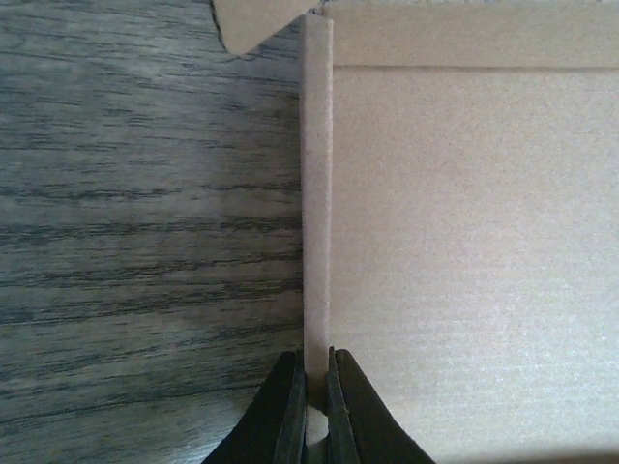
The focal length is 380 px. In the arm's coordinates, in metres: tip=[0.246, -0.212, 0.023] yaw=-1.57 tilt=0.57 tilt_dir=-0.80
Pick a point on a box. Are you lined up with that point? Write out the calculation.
Box: pixel (460, 123)
Going straight down, the gripper lands at: (315, 373)
Error right in the picture ~ 0.051 m
Error up in the picture ~ 0.068 m
Picture right, in the arm's axes = (cos(yaw), sin(yaw)) = (cos(-1.57), sin(-1.57)) = (0.001, -1.000)
Picture up, in the arm's axes = (-sin(yaw), cos(yaw)) = (1.000, 0.001)
Move = error right * picture right + error up * picture up = 0.051 * (0.001, -1.000) + 0.068 * (1.000, 0.001) = (0.068, -0.051) m
Target = tip + move = (0.246, -0.212) + (0.068, -0.051) = (0.314, -0.263) m
Length of the move = sqrt(0.068**2 + (-0.051)**2) = 0.085 m
Lined up (within 0.02 m)? 0.085 >= 0.02, so no
